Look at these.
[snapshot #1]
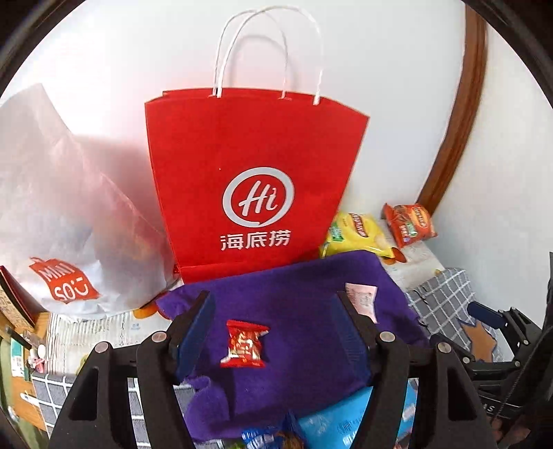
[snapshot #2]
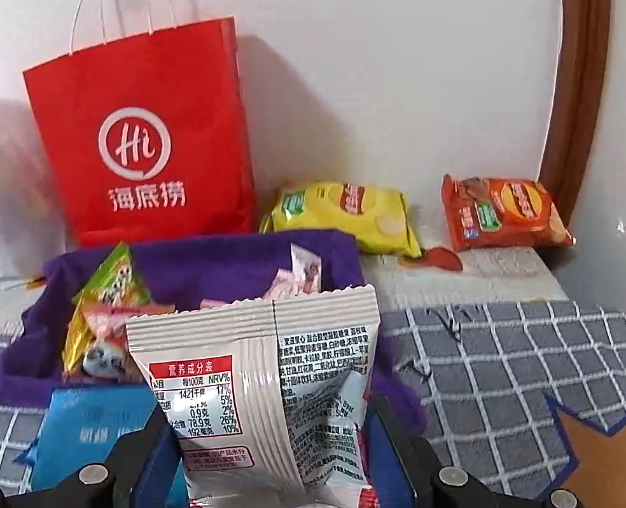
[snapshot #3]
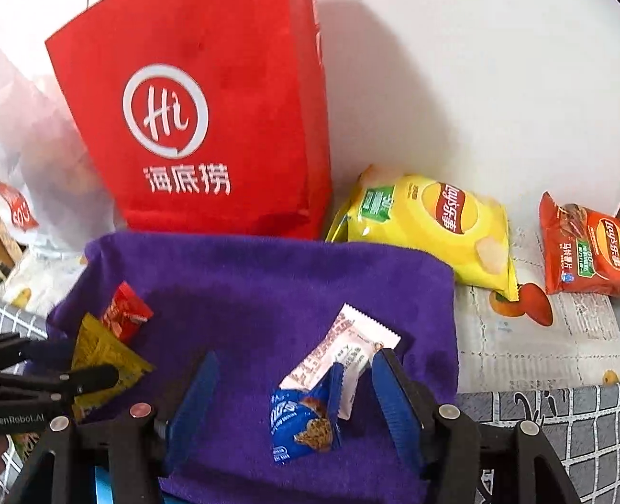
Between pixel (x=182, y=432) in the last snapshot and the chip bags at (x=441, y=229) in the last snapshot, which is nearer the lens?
pixel (x=182, y=432) in the last snapshot
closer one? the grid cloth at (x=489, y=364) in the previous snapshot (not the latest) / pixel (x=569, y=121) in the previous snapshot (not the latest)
grid cloth at (x=489, y=364) in the previous snapshot (not the latest)
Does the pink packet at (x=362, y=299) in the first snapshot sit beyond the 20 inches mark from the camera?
Nope.
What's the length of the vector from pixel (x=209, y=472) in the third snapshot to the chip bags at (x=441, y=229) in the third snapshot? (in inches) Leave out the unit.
10.6
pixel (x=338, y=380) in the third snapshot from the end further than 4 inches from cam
Yep.
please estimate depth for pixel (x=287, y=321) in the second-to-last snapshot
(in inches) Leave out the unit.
3.9
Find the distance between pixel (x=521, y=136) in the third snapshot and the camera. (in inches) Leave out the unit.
9.8
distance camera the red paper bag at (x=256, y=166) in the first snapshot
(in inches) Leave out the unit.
8.3
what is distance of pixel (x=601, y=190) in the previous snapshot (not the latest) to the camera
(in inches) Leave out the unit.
18.2
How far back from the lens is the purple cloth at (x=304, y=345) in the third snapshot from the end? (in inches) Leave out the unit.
10.5
